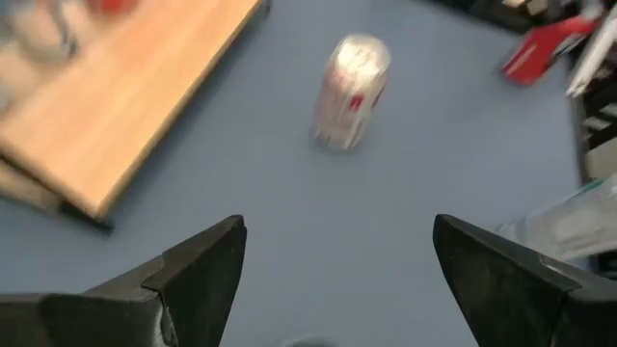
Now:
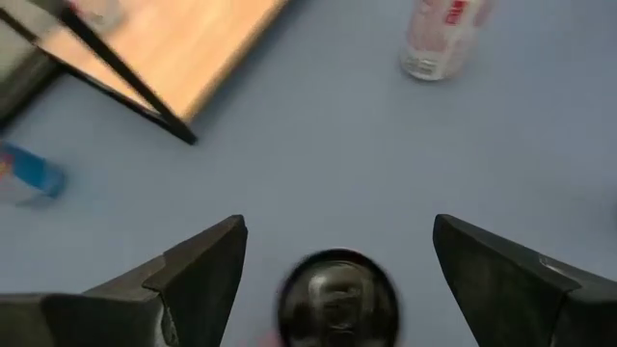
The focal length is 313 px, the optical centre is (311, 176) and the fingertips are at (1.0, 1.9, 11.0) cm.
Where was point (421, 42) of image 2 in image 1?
[331, 122]
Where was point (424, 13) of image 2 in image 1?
[332, 101]
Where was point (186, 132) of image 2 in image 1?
[102, 222]
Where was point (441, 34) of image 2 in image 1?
[346, 116]
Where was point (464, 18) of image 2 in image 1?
[363, 105]
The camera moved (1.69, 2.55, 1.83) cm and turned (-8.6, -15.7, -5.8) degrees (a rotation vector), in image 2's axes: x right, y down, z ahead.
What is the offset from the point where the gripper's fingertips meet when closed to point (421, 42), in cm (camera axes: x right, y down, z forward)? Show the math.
In image 1: (331, 122)
Lens distortion: small
Corrected for the turn = (331, 122) rotated by (8.6, 15.7, 5.8) degrees = (432, 74)
Parallax in y = 74 - 42 = 32 px
Pixels from centre = 74 - 176 = -102 px
Depth = (focal length × move down - pixels from centre × move ahead) / parallax = (313 × 2.55 - (-102) × 1.83) / 32 = (798.15 - (-186.66)) / 32 = 984.81 / 32 = 30.8 cm
Right of the camera ≈ 11.0 cm
Down from the camera ≈ -13.3 cm
Offset = (right, down, depth) - fingertips = (11.0, -13.3, 30.8) - (1.0, 1.9, 11.0) = (10.0, -15.2, 19.8) cm
Between the fingers? no
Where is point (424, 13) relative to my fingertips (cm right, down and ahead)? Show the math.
In image 1: (332, 101)
Lens distortion: small
Corrected for the turn = (332, 101) rotated by (8.6, 15.7, 5.8) degrees = (437, 50)
Parallax in y = 50 - 13 = 37 px
Pixels from centre = 50 - 176 = -126 px
Depth = (focal length × move down - pixels from centre × move ahead) / parallax = (313 × 2.55 - (-126) × 1.83) / 37 = (798.15 - (-230.58)) / 37 = 1028.73 / 37 = 27.8 cm
Right of the camera ≈ 10.2 cm
Down from the camera ≈ -14.6 cm
Offset = (right, down, depth) - fingertips = (10.2, -14.6, 27.8) - (1.0, 1.9, 11.0) = (9.2, -16.5, 16.8) cm
Between the fingers? no
